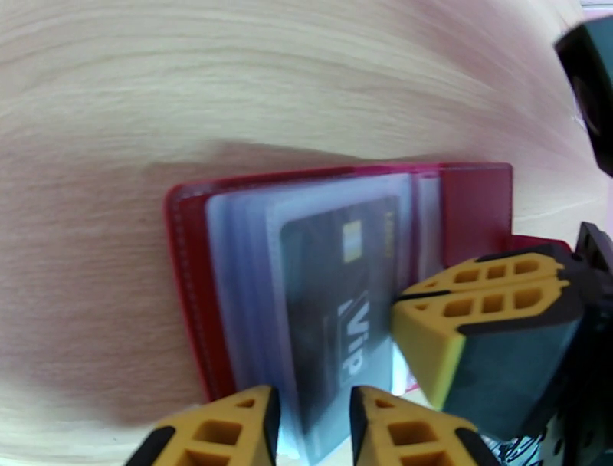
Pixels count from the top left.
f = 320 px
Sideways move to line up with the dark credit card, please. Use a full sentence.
Lining my fingers up with the dark credit card takes a sideways move of 0.6 cm right.
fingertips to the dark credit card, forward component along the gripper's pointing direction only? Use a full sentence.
Moving straight along its axis, the tool tip reaches the level of the dark credit card after 2.3 cm.
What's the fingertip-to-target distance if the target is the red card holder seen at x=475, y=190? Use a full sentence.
Measured at the fingertips, my distance to the red card holder is 11.0 cm.
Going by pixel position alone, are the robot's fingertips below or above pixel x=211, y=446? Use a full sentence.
In the photo, the robot's fingertips are above pixel x=211, y=446.
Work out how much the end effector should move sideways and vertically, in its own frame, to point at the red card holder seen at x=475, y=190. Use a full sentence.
The in-plane displacement from the gripper axis to the red card holder seen at x=475, y=190 amounts to 7.3 cm right and 4.4 cm up.
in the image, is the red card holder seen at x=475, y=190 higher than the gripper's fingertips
Yes.
